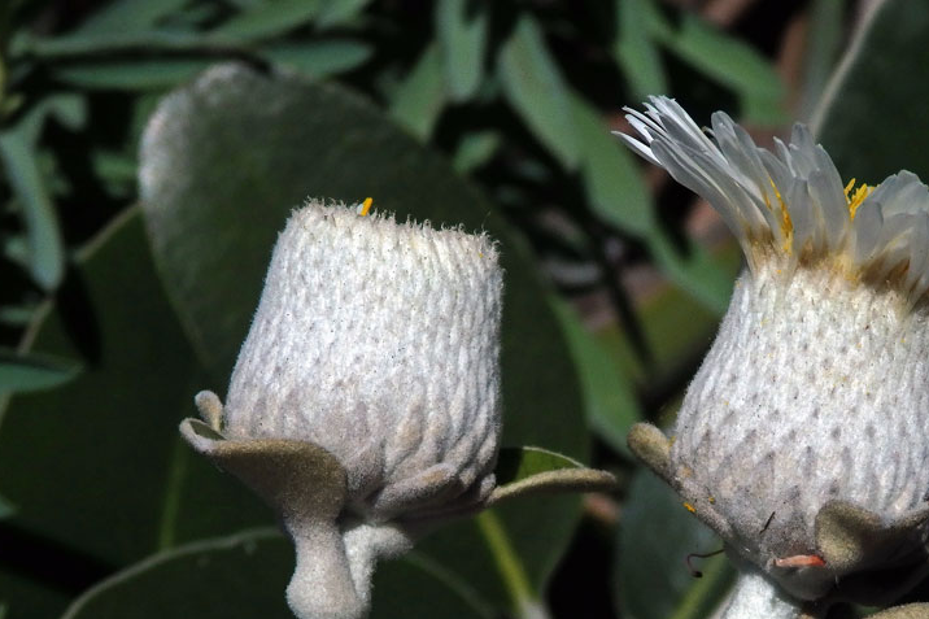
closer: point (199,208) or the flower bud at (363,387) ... the flower bud at (363,387)
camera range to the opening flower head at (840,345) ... 16.8 centimeters
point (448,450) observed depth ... 16.8 centimeters
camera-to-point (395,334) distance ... 16.6 centimeters
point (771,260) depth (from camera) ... 17.1 centimeters
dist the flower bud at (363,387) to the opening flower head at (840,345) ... 3.6 centimeters
